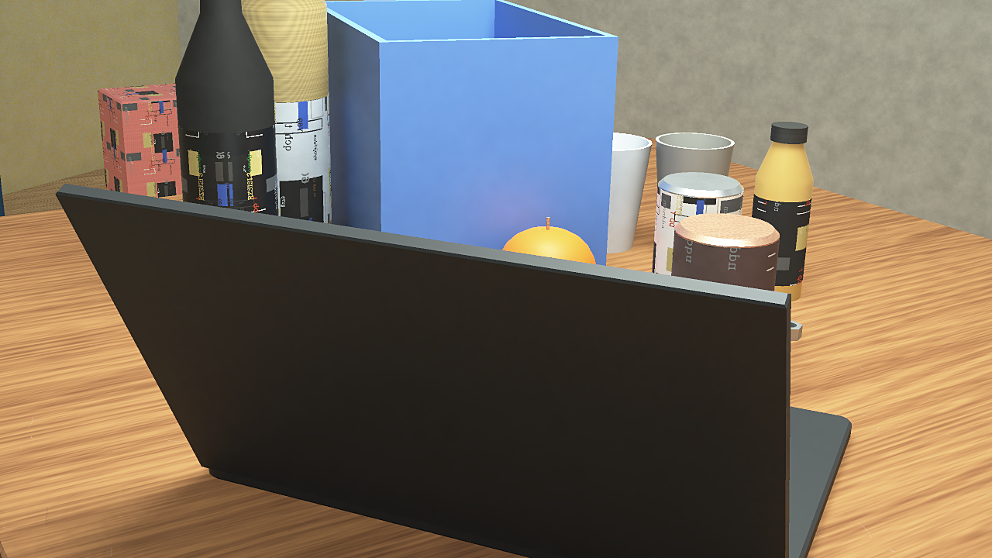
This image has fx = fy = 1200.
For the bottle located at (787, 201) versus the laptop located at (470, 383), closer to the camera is the laptop.
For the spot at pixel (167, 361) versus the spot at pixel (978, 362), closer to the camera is the spot at pixel (167, 361).
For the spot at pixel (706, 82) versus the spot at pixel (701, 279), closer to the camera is the spot at pixel (701, 279).
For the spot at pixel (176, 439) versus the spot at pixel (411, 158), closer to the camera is the spot at pixel (176, 439).
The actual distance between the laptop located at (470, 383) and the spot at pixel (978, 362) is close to 0.526 m.
